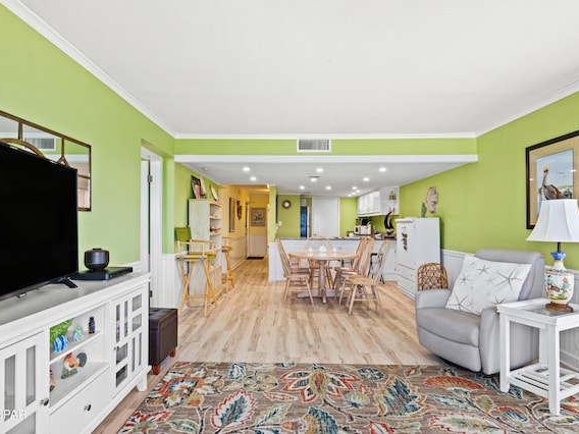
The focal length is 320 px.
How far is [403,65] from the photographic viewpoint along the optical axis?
8.00ft

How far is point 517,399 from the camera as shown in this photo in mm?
2287

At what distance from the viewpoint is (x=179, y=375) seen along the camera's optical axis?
255cm

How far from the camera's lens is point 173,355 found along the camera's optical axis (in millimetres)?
2916

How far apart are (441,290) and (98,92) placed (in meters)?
3.55

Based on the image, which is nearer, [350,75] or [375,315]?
[350,75]

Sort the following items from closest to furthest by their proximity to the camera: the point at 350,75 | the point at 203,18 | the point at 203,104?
the point at 203,18 → the point at 350,75 → the point at 203,104

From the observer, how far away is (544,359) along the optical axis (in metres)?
2.63

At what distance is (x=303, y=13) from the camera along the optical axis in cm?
182

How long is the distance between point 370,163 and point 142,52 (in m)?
3.17

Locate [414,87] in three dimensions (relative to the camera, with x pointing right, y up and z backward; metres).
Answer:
(1.09, 1.14, -2.82)

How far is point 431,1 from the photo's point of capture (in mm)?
1745

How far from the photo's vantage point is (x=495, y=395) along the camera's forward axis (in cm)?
233

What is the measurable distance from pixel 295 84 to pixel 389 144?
211cm

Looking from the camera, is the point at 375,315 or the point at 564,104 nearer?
the point at 564,104

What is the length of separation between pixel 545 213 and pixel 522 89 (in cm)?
119

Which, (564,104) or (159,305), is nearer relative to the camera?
(564,104)

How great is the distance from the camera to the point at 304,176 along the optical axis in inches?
237

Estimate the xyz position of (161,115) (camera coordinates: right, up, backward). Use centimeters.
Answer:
(-144, 114, -355)

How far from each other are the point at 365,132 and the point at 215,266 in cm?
304

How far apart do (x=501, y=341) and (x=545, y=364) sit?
0.60 metres

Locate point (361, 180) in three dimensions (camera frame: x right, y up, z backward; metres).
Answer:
(1.45, 0.73, -6.52)

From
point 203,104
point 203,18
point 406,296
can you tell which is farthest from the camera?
point 406,296
